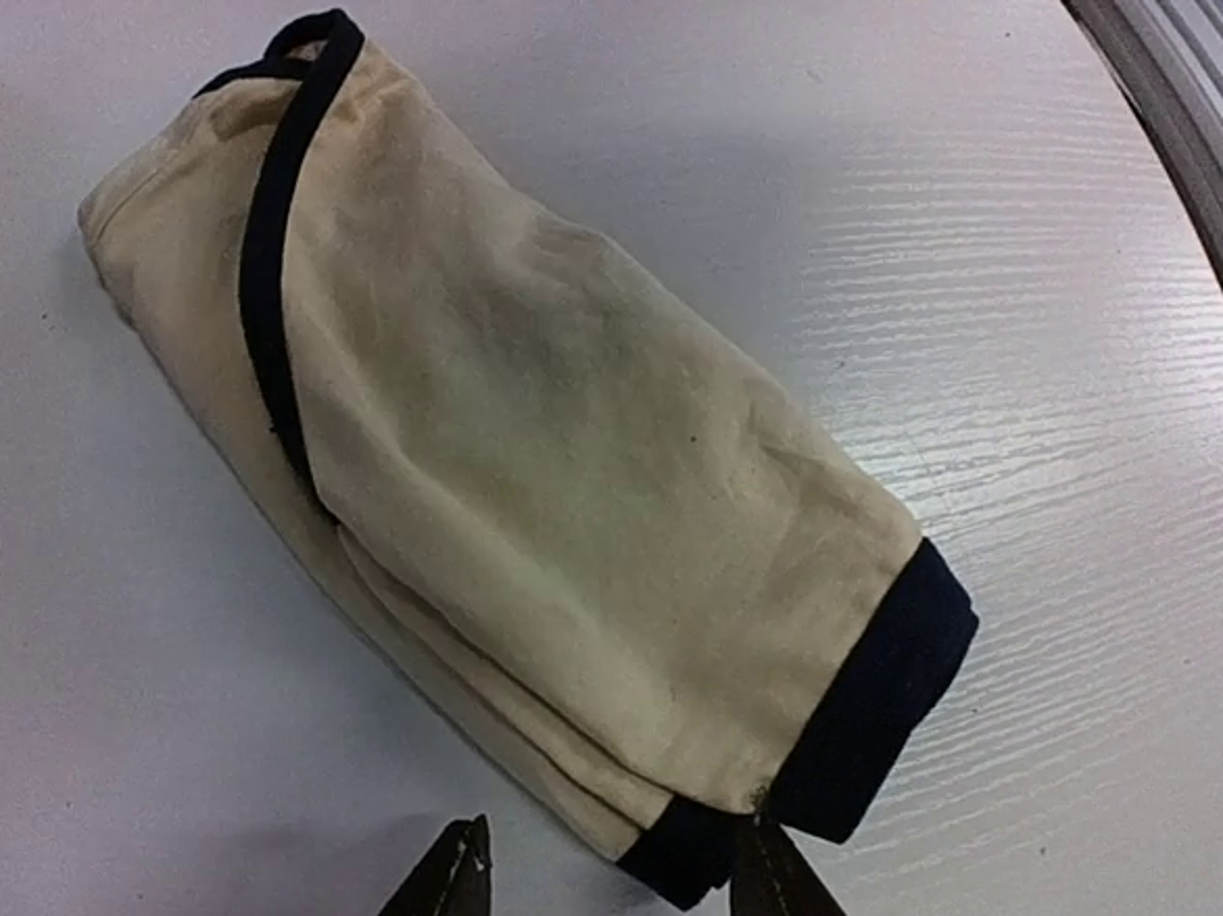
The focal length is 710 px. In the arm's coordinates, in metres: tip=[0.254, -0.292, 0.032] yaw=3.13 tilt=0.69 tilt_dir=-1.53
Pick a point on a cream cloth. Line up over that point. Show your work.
Cream cloth: at (537, 478)
Going straight down, the gripper lands at: (615, 829)
Error right in the picture ~ -0.014 m
Error up in the picture ~ 0.060 m
Picture right, in the arm's axes = (cos(yaw), sin(yaw)) = (cos(3.13), sin(3.13)) = (-1.000, 0.012)
Picture up, in the arm's axes = (-sin(yaw), cos(yaw)) = (-0.012, -1.000)
Move = error right * picture right + error up * picture up = -0.014 * (-1.000, 0.012) + 0.060 * (-0.012, -1.000) = (0.013, -0.060) m
Goal = tip + move = (0.254, -0.292) + (0.013, -0.060) = (0.267, -0.352) m
Distance to move = sqrt(0.013**2 + (-0.060)**2) = 0.061 m
Lined up before moving (within 0.02 m)? 0.061 >= 0.02, so no
